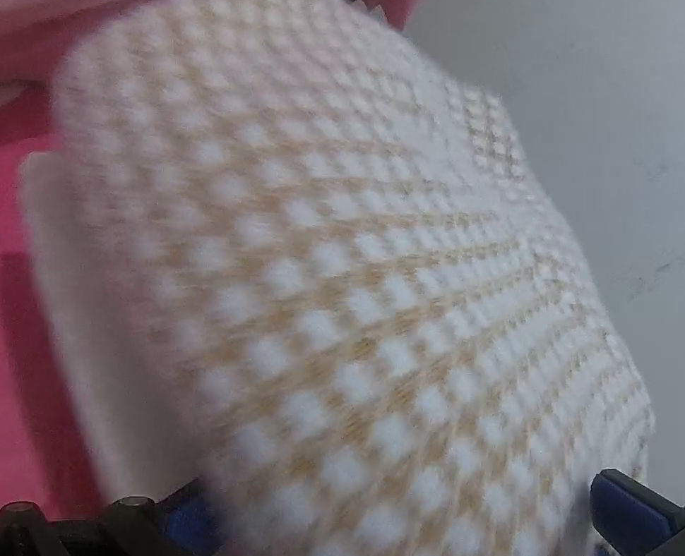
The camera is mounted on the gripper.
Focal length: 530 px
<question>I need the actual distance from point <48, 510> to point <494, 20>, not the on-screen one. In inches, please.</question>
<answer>About 53.2 in</answer>
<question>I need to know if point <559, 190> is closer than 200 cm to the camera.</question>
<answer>Yes</answer>
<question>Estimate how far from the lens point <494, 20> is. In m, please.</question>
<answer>About 1.197 m</answer>
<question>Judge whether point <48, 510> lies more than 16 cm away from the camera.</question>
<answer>Yes</answer>
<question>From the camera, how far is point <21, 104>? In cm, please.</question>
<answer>About 27.6 cm</answer>
